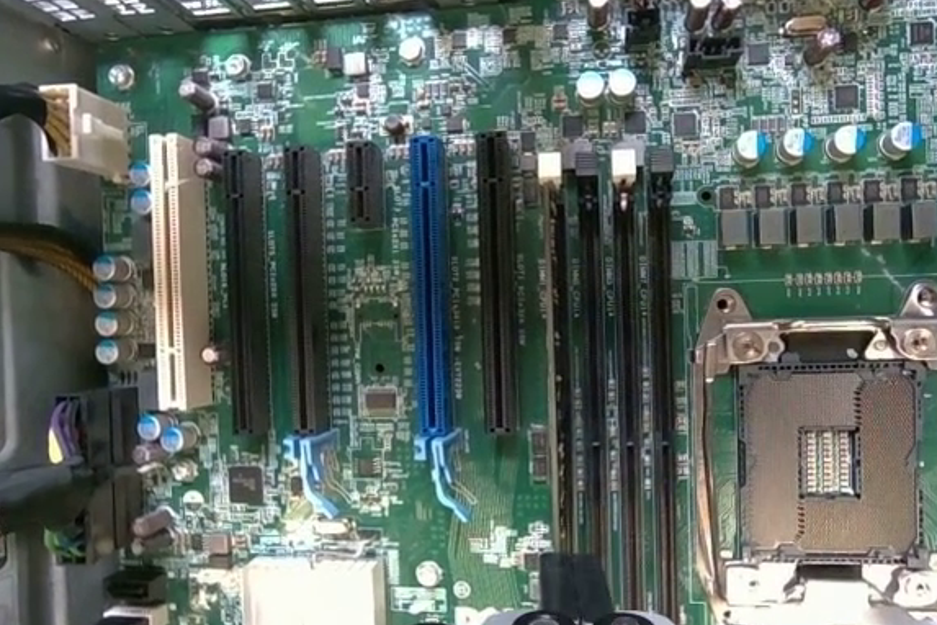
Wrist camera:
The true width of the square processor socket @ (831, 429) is 0.05 m.
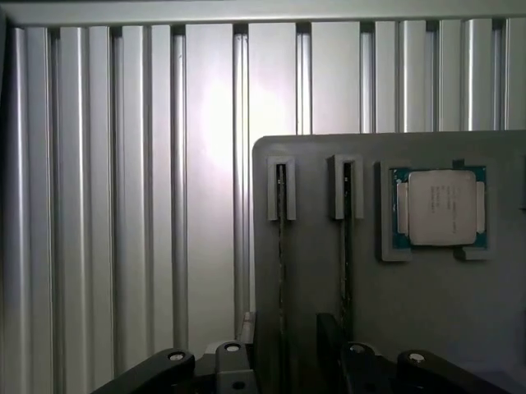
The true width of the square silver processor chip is 0.04 m.
